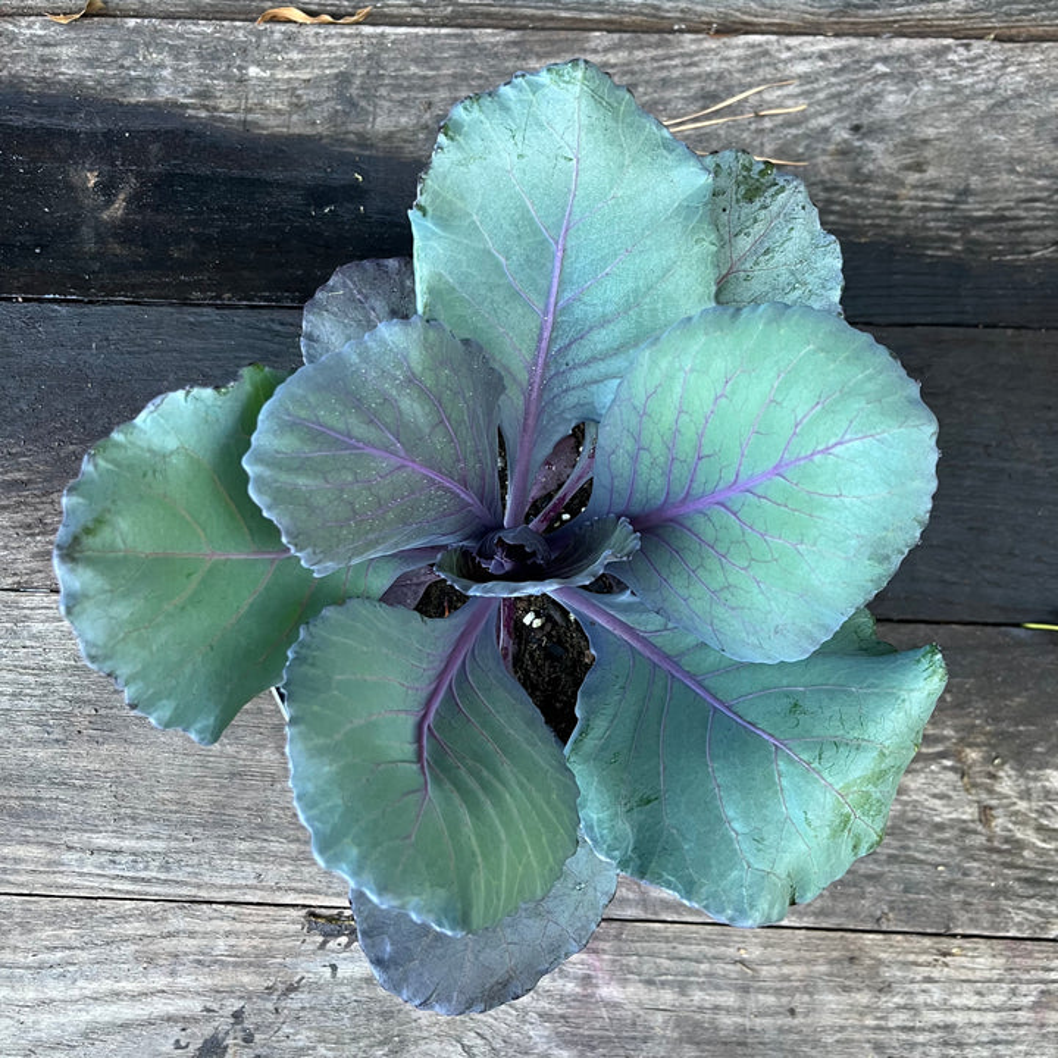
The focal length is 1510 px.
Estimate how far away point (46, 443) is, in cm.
63.2
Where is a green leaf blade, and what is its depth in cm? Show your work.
Location: (562, 246)
Edge pixels: (517, 519), (570, 65)
Size in the image = sqrt((570 - 517)^2 + (519 - 65)^2) = 457 px
Actual size: about 14.5 cm
Depth = focal length * actual size / size in the image = 1510 * 14.5 / 457 = 47.9 cm
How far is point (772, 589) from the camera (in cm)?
46.0
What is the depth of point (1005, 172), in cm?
64.0
